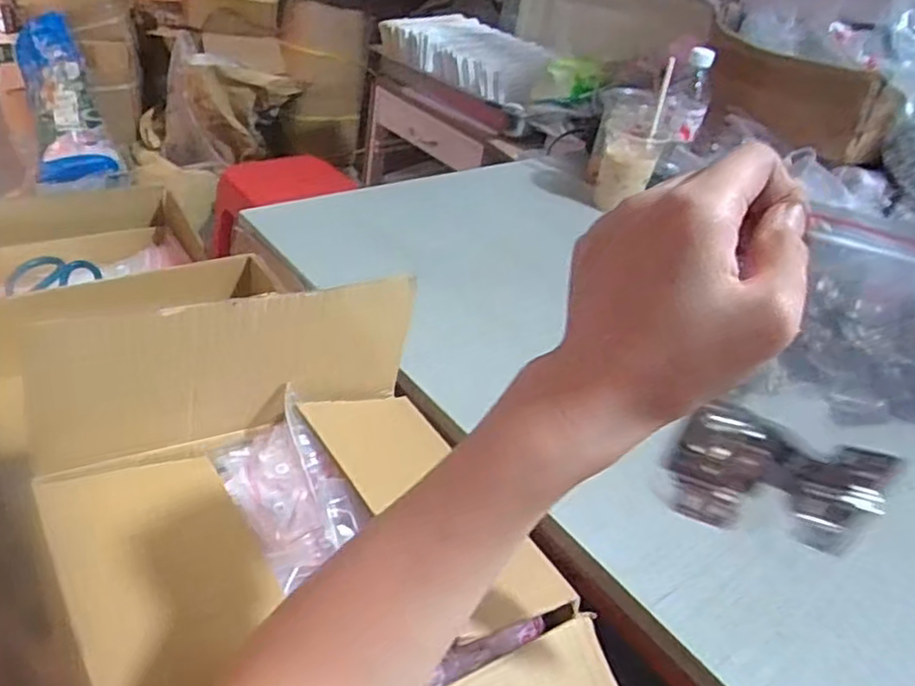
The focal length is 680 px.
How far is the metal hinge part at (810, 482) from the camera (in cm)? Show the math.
Opposite edges: (671, 445), (883, 513)
Actual span: about 11.0 cm
Apparent span = sqrt((883 - 671)^2 + (513 - 445)^2) = 223 px
Distance from the camera = focal length * actual span / apparent span = 680 * 11.0 / 223 = 33.5 cm
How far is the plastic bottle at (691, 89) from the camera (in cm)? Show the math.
Opposite edges: (698, 46), (685, 143)
Actual span: about 14.3 cm
Apparent span = sqrt((698 - 685)^2 + (143 - 46)^2) = 98 px
Distance from the camera = focal length * actual span / apparent span = 680 * 14.3 / 98 = 99.2 cm
